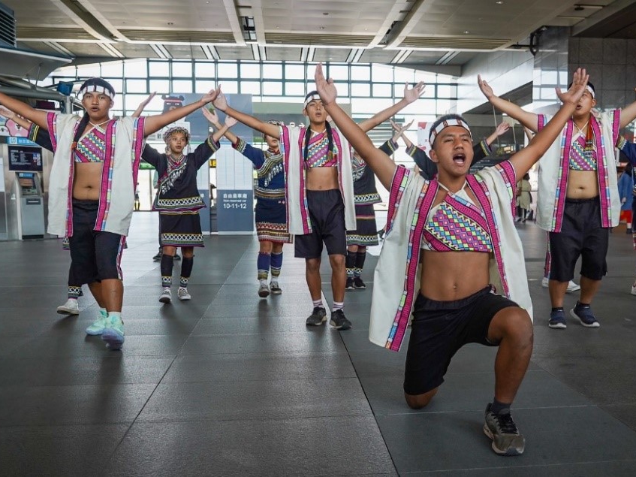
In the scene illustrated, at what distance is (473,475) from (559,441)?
1.79 feet

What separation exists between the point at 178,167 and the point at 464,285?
454 centimetres

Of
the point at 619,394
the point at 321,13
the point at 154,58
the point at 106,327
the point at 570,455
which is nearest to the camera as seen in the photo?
the point at 570,455

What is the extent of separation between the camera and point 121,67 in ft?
94.9

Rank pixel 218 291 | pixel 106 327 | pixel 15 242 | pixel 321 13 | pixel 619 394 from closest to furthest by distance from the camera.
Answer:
pixel 619 394, pixel 106 327, pixel 218 291, pixel 15 242, pixel 321 13

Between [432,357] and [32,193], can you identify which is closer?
[432,357]

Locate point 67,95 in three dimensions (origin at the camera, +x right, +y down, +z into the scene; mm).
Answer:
(-5924, -3391, 15048)

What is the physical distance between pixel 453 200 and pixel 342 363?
5.07ft

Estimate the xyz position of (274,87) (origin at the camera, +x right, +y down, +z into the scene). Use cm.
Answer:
(-201, -699, 2919)

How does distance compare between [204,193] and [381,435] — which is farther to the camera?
[204,193]

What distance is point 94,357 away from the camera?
4314mm

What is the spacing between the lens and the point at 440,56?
28.6 meters

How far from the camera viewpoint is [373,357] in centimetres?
419

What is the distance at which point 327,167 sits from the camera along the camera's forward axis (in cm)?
527

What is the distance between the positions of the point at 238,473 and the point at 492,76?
1024 inches

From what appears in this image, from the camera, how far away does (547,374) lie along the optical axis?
12.3 ft

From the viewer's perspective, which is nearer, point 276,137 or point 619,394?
point 619,394

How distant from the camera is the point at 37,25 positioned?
2089 centimetres

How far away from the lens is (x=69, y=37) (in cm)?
2255

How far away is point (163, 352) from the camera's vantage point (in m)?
4.42

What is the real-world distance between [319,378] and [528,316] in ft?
4.75

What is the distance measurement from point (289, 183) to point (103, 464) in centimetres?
308

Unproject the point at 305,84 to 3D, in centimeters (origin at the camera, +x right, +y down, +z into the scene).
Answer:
(-56, -722, 2953)
